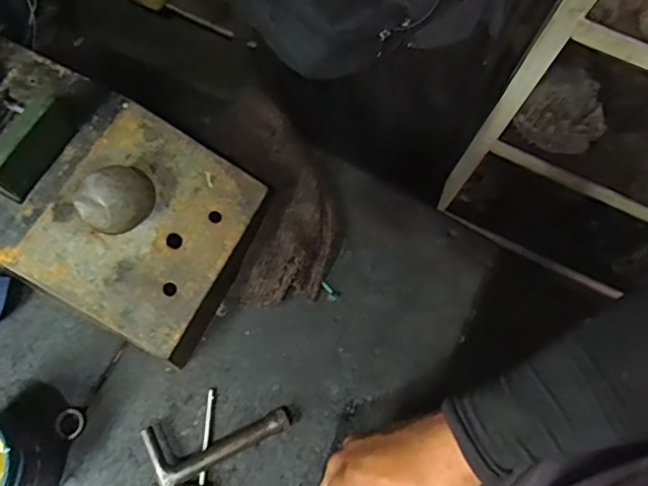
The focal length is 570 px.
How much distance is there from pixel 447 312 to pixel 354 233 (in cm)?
12.4

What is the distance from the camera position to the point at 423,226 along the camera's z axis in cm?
61.7

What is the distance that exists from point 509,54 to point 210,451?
1.078m

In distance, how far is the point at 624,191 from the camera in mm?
1102

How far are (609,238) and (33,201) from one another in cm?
118.2

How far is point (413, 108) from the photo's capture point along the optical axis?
797mm

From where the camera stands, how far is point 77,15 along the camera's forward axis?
1698 millimetres

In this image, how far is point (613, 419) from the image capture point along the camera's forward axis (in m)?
0.385

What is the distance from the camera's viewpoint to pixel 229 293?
0.563 metres

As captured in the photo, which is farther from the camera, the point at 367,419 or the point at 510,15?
the point at 510,15

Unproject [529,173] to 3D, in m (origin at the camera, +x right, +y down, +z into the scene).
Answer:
(0.426, -0.144, 1.226)

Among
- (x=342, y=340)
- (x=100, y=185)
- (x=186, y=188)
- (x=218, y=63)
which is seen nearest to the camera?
(x=100, y=185)

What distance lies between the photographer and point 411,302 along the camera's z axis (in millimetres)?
592

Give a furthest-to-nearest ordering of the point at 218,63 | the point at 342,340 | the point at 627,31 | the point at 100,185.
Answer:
the point at 218,63 → the point at 627,31 → the point at 342,340 → the point at 100,185

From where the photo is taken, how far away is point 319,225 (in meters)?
0.585

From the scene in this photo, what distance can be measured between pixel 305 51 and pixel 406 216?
239 millimetres

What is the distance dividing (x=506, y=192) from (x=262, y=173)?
0.864 metres

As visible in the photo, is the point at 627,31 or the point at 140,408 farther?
the point at 627,31

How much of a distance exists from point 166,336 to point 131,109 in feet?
0.667

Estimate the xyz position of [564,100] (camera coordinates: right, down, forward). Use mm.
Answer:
(411, -245, 1012)

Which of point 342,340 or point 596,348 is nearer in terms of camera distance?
point 596,348

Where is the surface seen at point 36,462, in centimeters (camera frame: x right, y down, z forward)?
(-23.2, 17.7, 44.5)

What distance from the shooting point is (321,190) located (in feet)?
1.938
